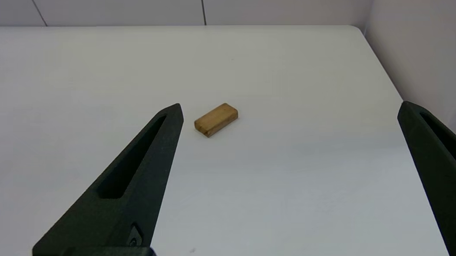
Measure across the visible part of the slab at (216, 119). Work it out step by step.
Real size ≈ 6.2 cm
Edge pixels: (198, 131), (234, 108)
Apparent size = √((234 - 198)² + (131 - 108)²) = 43 px
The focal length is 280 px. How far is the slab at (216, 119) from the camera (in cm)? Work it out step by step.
Depth = focal length × real size / apparent size = 280 × 6.2 / 43 = 40.4 cm
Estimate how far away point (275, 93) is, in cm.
46.6
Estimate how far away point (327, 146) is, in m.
0.372
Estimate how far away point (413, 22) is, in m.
0.469
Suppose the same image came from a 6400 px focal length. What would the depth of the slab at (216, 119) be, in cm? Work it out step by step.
Depth = focal length × real size / apparent size = 6400 × 6.2 / 43 = 922.8 cm
